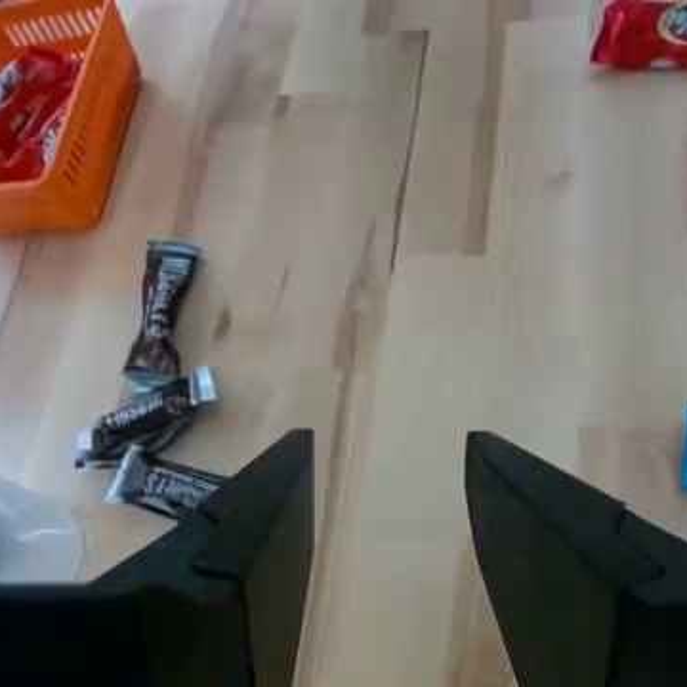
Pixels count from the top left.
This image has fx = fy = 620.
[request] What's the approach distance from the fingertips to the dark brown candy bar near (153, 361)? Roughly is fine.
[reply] It's 7 in.
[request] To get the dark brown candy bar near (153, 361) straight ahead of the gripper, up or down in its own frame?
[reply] Go down.
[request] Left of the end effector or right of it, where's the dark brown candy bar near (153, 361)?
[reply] The dark brown candy bar near (153, 361)? left.
